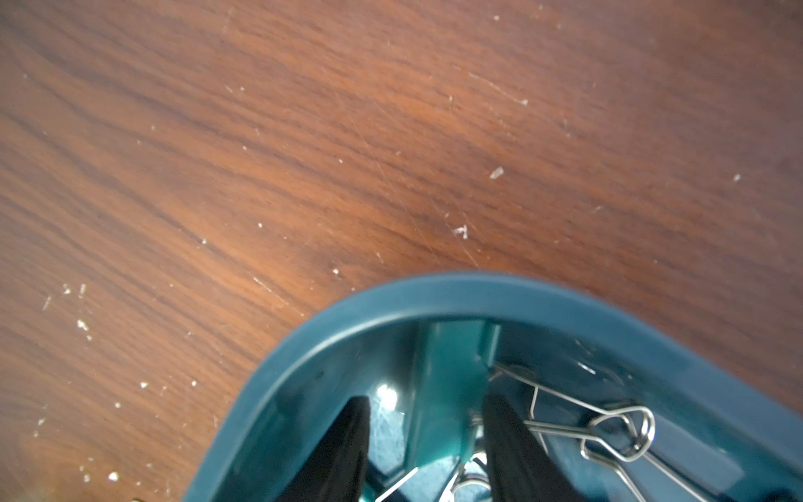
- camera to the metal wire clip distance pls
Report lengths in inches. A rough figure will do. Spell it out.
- Four inches
